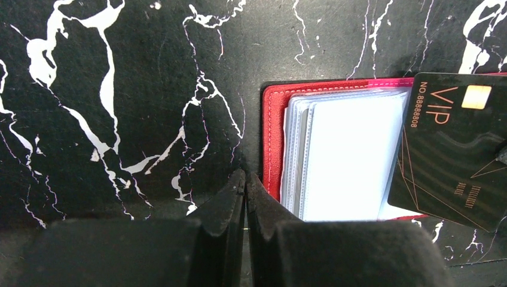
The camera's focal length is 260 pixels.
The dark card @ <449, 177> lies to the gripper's right.
